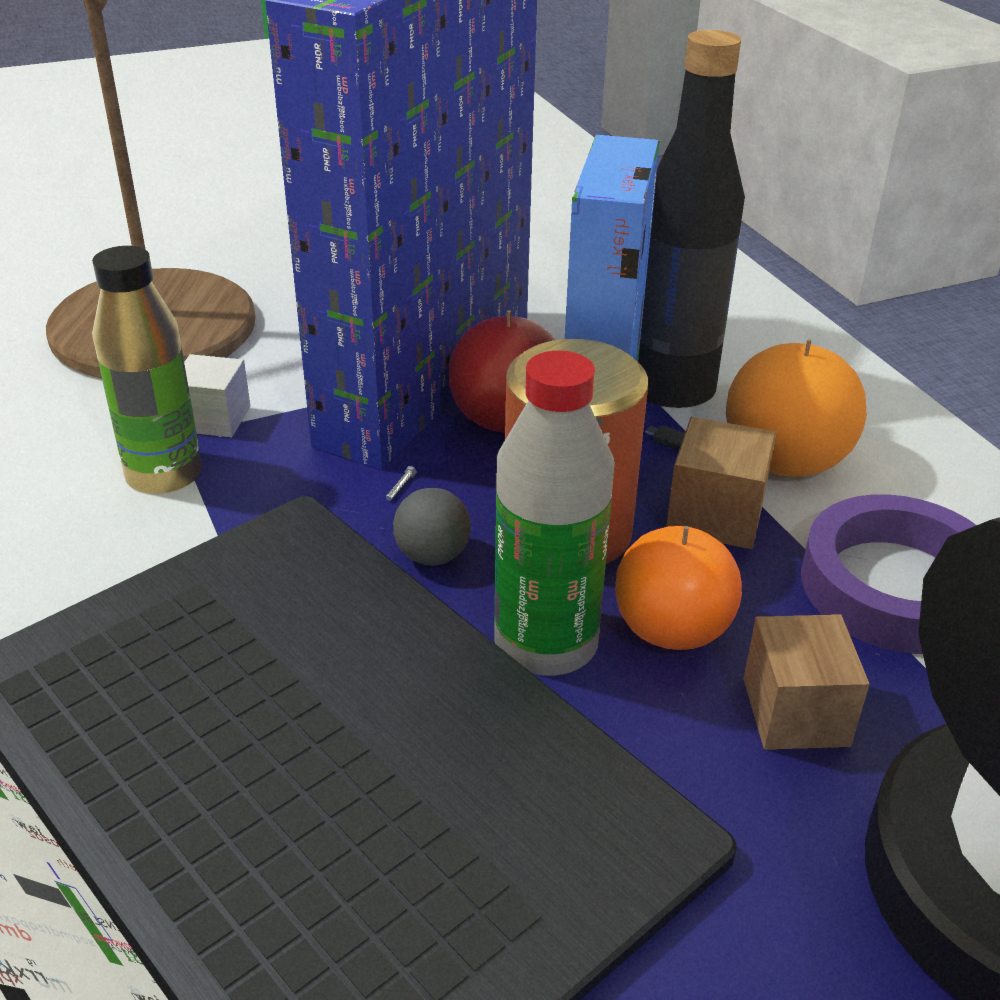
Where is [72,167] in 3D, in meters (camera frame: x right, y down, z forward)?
(-0.396, -0.308, 1.098)

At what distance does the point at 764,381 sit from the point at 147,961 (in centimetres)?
44.9

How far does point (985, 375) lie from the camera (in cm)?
209.1

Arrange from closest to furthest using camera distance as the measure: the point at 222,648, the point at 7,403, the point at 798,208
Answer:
the point at 222,648 → the point at 7,403 → the point at 798,208

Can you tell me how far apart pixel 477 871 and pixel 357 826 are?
5.6cm

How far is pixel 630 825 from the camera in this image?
0.510m

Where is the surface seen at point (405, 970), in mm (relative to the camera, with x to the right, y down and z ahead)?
(-36, 181, 455)

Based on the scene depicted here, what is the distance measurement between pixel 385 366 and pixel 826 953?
1.291 ft

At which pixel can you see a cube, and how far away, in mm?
[721, 480], 652 mm

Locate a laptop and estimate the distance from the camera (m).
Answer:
(315,793), 0.520 m

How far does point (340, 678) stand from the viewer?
0.576 metres

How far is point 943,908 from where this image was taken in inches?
17.86

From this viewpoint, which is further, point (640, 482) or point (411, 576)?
point (640, 482)

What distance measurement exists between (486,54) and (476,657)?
355 mm

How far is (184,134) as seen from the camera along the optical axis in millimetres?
1166

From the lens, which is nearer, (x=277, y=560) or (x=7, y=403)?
(x=277, y=560)

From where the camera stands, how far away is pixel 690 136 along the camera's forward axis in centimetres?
69.4

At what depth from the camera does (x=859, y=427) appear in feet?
2.291

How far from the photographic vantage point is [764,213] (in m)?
2.491
